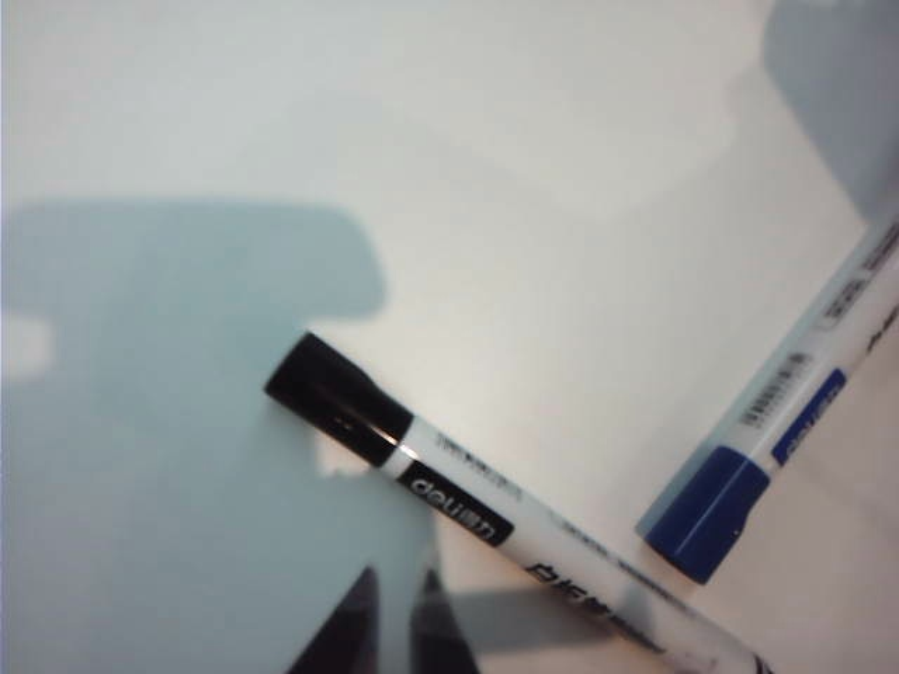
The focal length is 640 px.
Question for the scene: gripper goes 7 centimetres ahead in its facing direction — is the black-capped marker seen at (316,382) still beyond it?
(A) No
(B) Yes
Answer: A
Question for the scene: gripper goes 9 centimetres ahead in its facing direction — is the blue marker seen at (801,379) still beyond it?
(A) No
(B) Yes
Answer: A
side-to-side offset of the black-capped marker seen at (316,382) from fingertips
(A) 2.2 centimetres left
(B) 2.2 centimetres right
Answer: A
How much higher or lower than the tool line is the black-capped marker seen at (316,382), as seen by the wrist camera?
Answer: 0.4 centimetres up
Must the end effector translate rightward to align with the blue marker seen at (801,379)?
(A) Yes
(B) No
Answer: A
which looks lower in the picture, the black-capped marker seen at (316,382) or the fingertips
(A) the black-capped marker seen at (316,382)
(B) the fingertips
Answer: B
